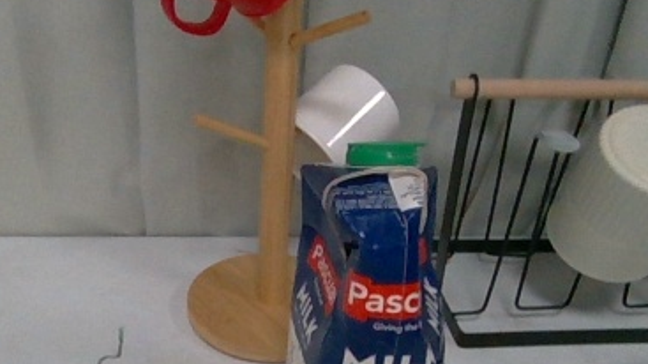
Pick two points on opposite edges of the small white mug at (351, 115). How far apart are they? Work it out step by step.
Real size ≈ 7.4 cm
Opposite edges: (295, 115), (398, 115)
Size in the image = 398 - 295 = 103 px
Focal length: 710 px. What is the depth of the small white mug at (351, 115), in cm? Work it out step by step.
Distance from the camera = focal length · real size / size in the image = 710 · 7.4 / 103 = 51.0 cm
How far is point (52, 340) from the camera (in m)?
0.511
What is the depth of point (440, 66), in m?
0.534
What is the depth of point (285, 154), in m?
0.462
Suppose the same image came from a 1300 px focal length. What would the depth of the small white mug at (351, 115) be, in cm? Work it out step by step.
Distance from the camera = focal length · real size / size in the image = 1300 · 7.4 / 103 = 93.4 cm
